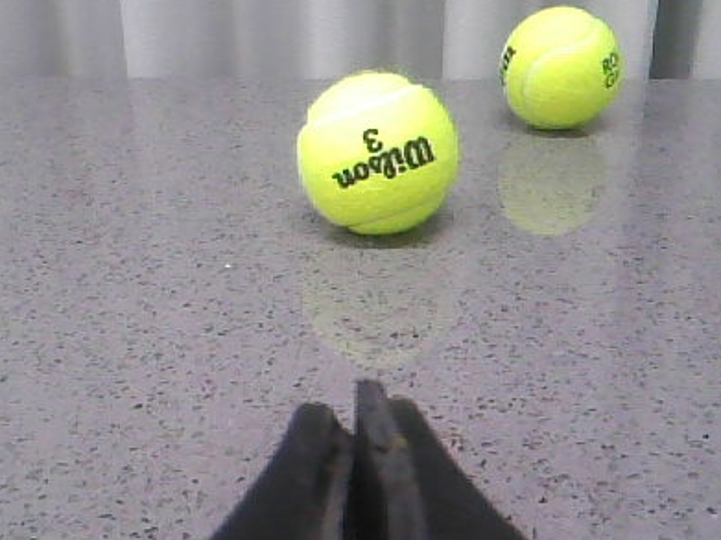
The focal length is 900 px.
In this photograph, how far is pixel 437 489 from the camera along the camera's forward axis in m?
0.09

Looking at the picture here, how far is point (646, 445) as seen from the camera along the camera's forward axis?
0.25 m

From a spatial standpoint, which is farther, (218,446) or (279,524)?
(218,446)

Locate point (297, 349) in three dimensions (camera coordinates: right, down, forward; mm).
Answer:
(-21, 27, 305)

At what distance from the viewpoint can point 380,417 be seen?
110mm

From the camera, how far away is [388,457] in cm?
9.9

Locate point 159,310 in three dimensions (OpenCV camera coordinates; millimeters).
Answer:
(-74, 15, 331)

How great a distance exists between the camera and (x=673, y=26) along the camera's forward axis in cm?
64.9

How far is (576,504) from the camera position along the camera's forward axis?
0.763 feet

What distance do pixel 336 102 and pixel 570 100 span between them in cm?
17.7

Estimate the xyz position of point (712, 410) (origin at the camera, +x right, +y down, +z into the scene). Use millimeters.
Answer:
(104, 41, 269)

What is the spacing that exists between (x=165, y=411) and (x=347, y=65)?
1.402 feet

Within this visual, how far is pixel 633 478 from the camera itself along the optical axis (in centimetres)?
24.2

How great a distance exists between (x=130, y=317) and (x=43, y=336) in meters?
0.03

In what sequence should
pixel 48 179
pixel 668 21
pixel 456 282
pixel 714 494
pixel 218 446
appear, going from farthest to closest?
pixel 668 21
pixel 48 179
pixel 456 282
pixel 218 446
pixel 714 494

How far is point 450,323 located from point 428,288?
0.03 m

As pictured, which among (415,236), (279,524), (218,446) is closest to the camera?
(279,524)

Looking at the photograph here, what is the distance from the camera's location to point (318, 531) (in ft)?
0.28

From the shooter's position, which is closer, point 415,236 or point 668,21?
point 415,236

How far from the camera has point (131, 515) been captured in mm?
231

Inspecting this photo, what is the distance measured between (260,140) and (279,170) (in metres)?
0.06

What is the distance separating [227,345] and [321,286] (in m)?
0.05

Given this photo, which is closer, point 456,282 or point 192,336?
point 192,336
